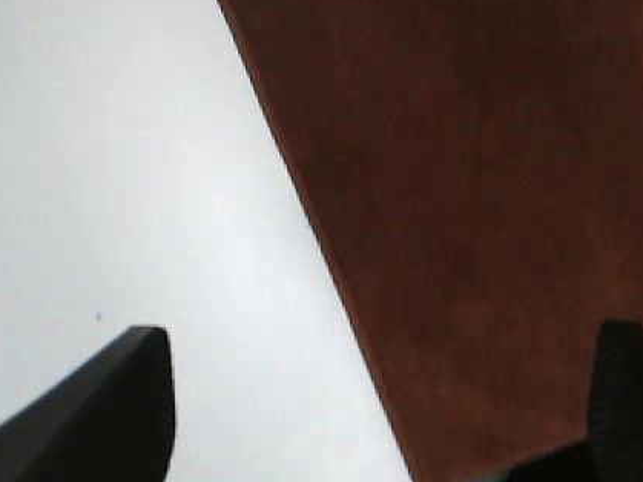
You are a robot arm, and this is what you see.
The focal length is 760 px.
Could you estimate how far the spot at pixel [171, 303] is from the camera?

29.9 centimetres.

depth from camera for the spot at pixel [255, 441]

30.3 centimetres.

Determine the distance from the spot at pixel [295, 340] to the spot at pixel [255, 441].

4.2 centimetres.

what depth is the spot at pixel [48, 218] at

30.0 centimetres.

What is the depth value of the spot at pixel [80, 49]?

29.1 centimetres.

